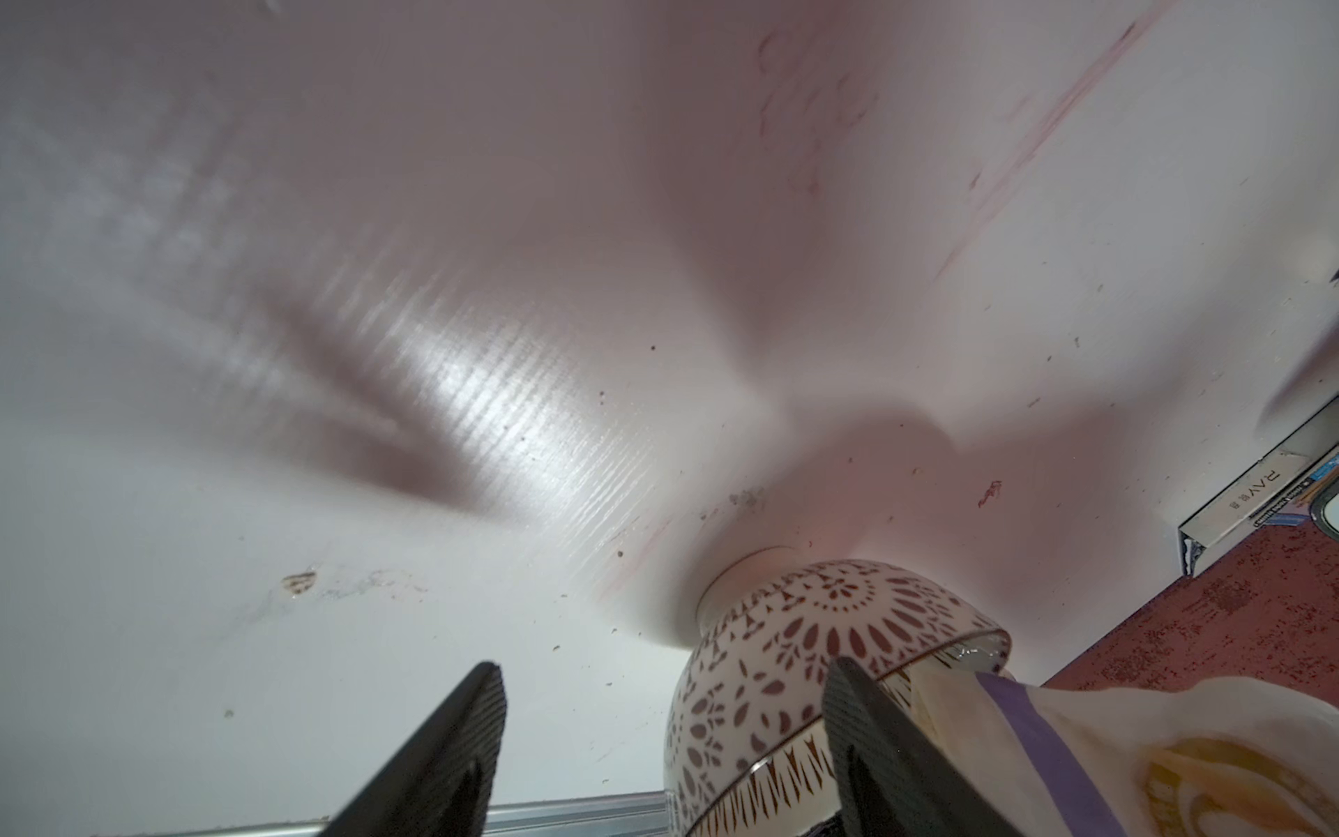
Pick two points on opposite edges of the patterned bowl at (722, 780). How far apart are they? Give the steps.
Actual size ≈ 8.7 cm
Opposite edges: (666, 790), (915, 575)
Apparent size = √((915 − 666)² + (790 − 575)²) = 329 px
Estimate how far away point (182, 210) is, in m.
0.066
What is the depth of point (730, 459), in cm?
13.6
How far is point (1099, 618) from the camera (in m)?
0.505
